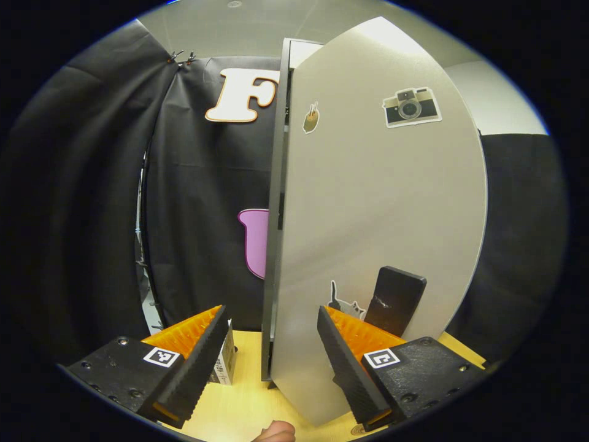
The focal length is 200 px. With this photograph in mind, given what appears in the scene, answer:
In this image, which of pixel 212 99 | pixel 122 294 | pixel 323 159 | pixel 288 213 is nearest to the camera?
pixel 323 159

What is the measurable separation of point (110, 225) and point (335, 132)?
2.106 ft

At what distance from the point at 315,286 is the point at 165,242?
0.558m

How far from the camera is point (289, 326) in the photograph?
27.0cm

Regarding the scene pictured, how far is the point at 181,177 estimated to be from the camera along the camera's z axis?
21.97 inches

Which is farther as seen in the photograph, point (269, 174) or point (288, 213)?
point (269, 174)

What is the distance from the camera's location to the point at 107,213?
1.271ft

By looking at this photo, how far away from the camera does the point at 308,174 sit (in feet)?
0.776

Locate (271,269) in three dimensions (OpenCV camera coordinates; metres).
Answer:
(-0.034, 0.084, 0.291)

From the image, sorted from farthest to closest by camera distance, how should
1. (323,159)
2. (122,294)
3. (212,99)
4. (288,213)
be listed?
(212,99), (122,294), (288,213), (323,159)

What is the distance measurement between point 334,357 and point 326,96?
287 millimetres

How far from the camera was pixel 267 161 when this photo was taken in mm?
597

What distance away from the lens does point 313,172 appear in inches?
8.94

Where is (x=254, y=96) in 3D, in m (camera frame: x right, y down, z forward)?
(-0.126, -0.496, 0.545)

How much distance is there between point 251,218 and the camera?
617mm

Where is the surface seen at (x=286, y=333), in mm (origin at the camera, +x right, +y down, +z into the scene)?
(-8, 210, 276)

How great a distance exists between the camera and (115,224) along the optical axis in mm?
412

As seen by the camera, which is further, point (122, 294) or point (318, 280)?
point (122, 294)

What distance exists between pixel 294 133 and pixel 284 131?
0.019 metres

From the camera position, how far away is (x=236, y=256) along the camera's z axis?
635 mm

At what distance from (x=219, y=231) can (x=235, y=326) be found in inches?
17.92

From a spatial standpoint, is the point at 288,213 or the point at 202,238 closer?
the point at 288,213

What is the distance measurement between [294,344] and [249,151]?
59.7 cm
